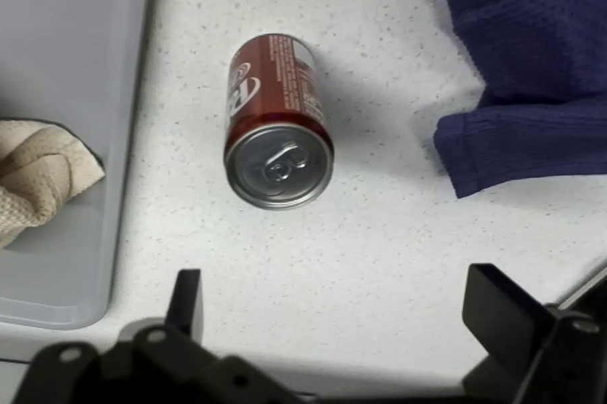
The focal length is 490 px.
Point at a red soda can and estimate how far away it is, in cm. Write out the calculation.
Location: (278, 156)
Edges: (229, 121), (325, 121)
Size in pixels = 325 - 229 = 96 px
True size ≈ 4.8 cm
Distance = focal length * true size / size in pixels = 490 * 4.8 / 96 = 24.5 cm
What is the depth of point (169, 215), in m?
0.405
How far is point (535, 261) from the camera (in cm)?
43.3
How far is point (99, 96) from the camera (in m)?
0.328
